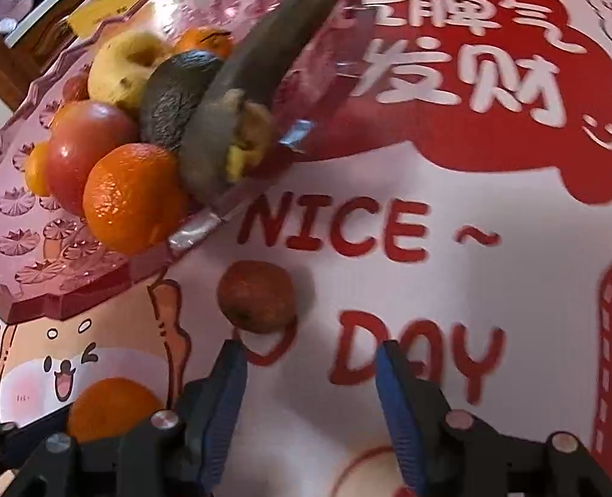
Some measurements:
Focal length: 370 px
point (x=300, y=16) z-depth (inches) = 6.2
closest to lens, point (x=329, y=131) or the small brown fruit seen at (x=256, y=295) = small brown fruit seen at (x=256, y=295)
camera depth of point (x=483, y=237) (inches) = 6.0
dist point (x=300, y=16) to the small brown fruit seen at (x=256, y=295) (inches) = 5.3
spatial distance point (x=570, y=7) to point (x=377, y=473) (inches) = 15.4
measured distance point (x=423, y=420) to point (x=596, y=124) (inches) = 8.1
